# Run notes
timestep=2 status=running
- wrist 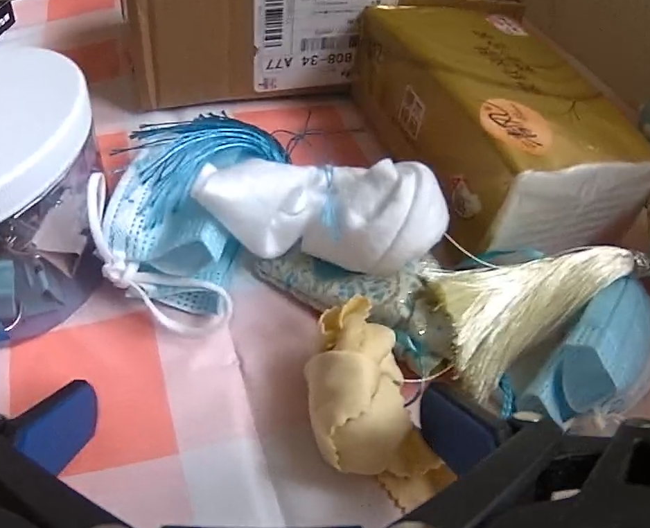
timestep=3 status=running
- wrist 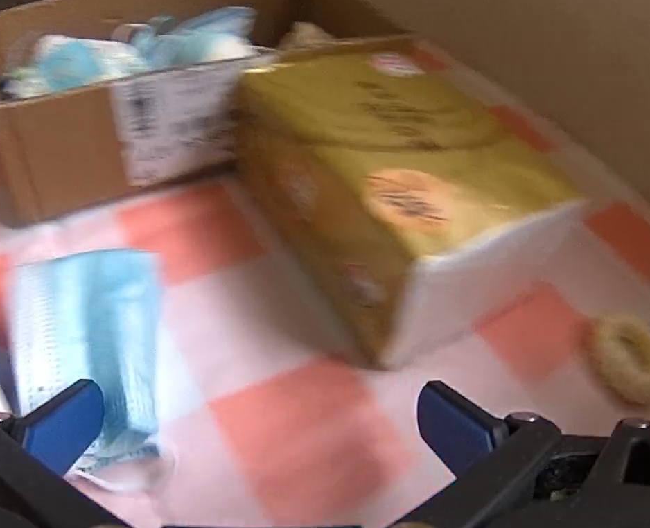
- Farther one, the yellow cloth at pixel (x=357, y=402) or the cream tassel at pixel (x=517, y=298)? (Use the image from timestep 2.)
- the cream tassel
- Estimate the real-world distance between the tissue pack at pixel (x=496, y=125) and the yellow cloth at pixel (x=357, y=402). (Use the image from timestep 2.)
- 108 millimeters
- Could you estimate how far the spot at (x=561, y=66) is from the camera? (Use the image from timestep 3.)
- 329 millimeters
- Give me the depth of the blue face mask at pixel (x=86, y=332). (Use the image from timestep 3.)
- 155 millimeters
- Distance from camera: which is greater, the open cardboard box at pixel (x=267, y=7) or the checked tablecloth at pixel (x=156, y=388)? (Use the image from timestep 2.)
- the open cardboard box
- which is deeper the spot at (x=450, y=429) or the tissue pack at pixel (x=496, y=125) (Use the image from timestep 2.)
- the tissue pack at pixel (x=496, y=125)
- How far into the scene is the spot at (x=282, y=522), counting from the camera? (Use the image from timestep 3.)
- 148 millimeters
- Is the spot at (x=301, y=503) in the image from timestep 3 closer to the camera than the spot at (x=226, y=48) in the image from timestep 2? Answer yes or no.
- yes
